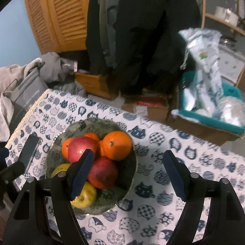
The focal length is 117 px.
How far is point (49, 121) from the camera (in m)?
0.38
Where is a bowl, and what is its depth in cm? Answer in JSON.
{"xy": [130, 169], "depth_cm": 24.0}
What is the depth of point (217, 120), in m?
0.33
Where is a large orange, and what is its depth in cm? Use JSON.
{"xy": [117, 145], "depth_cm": 22.2}
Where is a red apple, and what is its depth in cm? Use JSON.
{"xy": [81, 148], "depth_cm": 20.2}
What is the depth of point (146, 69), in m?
0.52
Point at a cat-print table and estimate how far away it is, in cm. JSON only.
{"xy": [207, 160], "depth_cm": 24.0}
